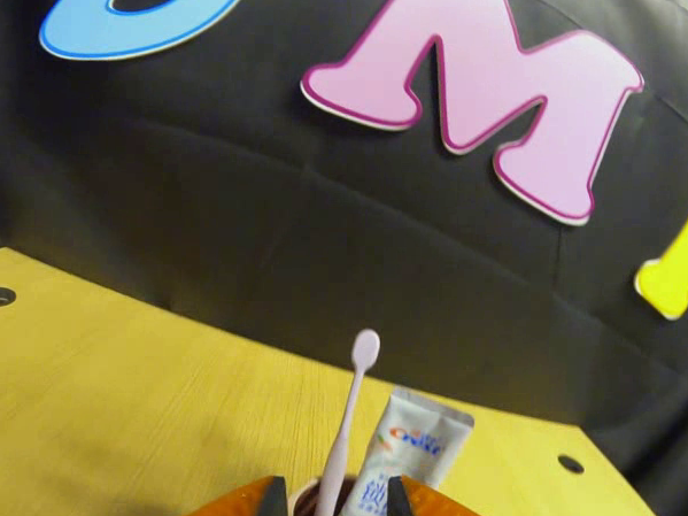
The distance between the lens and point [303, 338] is 44.5 centimeters.
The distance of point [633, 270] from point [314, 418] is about 47.3 centimeters.
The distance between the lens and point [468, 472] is 32.1 centimeters.
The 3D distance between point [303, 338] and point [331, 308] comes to 6.2 centimeters.
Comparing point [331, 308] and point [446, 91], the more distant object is point [331, 308].
